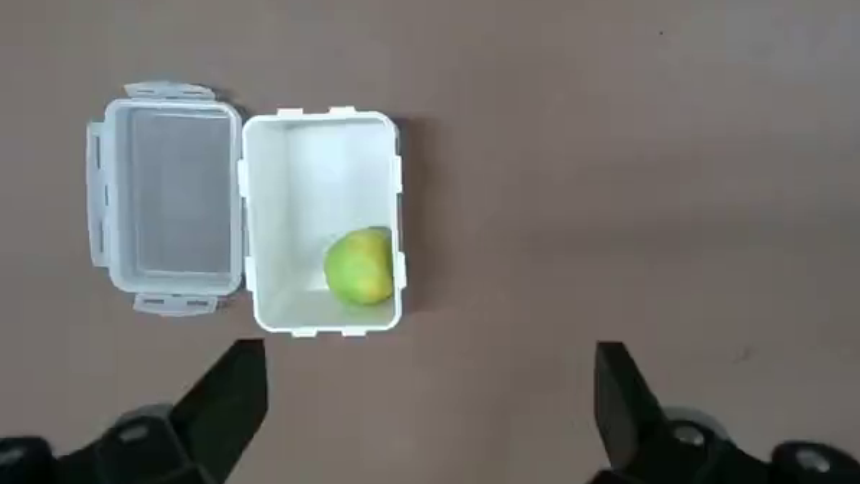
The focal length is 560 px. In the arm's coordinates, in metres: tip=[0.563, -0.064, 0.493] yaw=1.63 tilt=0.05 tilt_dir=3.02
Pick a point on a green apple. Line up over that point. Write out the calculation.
Green apple: at (356, 262)
Where the gripper would land: (459, 180)
Error right in the picture ≈ -0.109 m
Error up in the picture ≈ -0.081 m
Picture right, in the arm's axes = (cos(yaw), sin(yaw)) = (cos(1.63), sin(1.63)) = (-0.059, 0.998)
Picture up, in the arm's axes = (-sin(yaw), cos(yaw)) = (-0.998, -0.059)
Move = error right × picture right + error up × picture up = -0.109 × (-0.059, 0.998) + (-0.081) × (-0.998, -0.059) = (0.087, -0.104) m
Target = tip + move = (0.563, -0.064) + (0.087, -0.104) = (0.650, -0.168) m
Distance to move = √(0.087² + (-0.104)²) = 0.136 m
Lined up already (within 0.02 m)? 0.136 ≥ 0.02, so no
